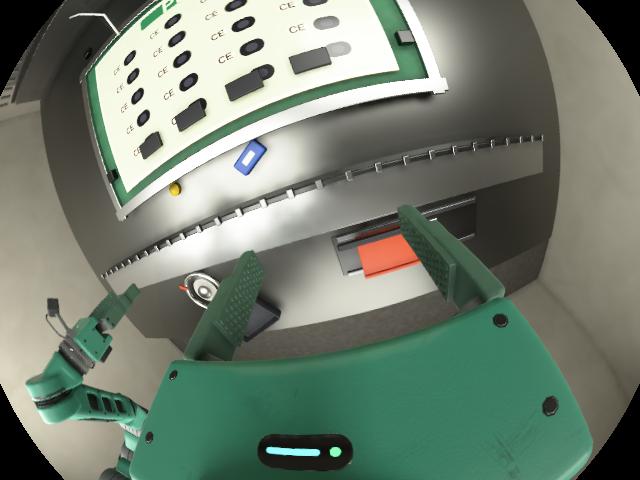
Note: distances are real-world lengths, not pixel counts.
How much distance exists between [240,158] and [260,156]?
0.04 m

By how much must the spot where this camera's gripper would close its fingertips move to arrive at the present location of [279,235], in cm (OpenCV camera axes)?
(-7.6, -1.0, 21.9)

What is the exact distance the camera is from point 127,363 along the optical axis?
121.2 cm

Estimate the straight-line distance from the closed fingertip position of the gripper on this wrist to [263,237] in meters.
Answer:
0.24

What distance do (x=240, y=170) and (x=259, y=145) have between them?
0.06m

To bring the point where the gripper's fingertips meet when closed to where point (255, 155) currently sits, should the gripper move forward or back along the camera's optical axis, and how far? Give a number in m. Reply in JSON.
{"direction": "forward", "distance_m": 0.182}

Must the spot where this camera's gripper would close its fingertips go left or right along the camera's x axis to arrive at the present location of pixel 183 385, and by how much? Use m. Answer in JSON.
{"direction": "left", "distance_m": 0.046}

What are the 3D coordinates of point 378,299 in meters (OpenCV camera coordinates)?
(0.147, 0.150, 0.503)

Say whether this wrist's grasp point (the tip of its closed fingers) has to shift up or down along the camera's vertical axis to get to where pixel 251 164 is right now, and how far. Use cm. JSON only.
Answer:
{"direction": "up", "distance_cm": 13.2}

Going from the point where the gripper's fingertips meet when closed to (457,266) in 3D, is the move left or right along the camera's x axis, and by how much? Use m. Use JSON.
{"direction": "right", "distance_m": 0.050}

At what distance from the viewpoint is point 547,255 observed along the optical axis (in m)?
1.30

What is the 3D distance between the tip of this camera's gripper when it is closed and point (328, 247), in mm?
288

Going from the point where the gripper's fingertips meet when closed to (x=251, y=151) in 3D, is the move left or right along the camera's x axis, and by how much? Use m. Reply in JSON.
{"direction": "left", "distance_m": 0.121}

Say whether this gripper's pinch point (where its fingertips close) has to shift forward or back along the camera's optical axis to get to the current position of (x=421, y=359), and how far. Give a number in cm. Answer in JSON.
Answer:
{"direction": "back", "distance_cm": 11.1}

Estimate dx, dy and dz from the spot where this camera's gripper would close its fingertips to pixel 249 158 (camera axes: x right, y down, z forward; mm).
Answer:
(-125, -141, 183)

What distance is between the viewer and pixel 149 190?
0.33 m

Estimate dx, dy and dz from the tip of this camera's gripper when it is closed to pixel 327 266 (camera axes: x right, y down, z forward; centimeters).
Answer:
(1.2, 5.6, 30.9)

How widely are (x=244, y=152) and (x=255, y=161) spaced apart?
0.085ft

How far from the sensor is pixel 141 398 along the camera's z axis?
3.769 feet

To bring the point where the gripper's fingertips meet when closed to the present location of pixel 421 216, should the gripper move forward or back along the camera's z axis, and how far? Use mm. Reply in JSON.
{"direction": "back", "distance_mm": 34}
